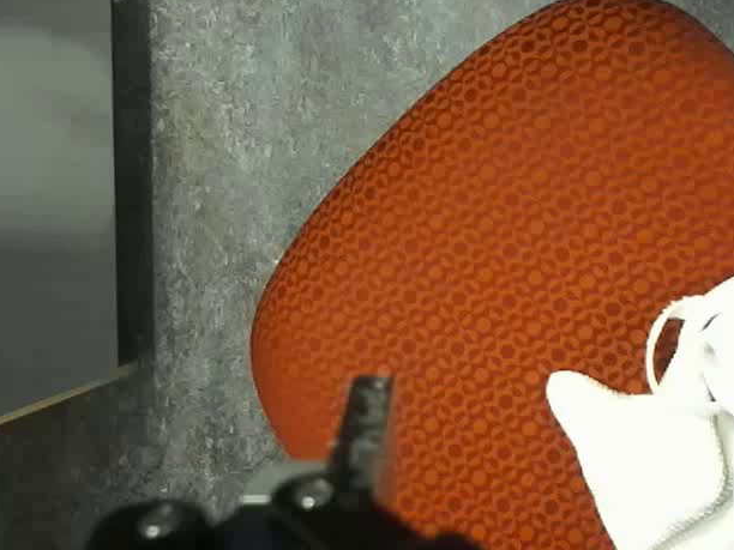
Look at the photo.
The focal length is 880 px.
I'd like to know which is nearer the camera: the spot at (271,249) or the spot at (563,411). spot at (563,411)
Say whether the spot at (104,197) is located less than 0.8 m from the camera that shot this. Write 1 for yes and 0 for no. 0
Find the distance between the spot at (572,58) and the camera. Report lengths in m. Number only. 0.71
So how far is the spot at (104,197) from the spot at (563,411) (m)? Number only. 0.83
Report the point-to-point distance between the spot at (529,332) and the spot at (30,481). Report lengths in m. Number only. 1.15
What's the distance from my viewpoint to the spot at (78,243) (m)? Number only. 1.26
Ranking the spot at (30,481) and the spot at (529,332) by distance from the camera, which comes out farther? spot at (30,481)
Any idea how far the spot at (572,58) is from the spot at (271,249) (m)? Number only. 0.74
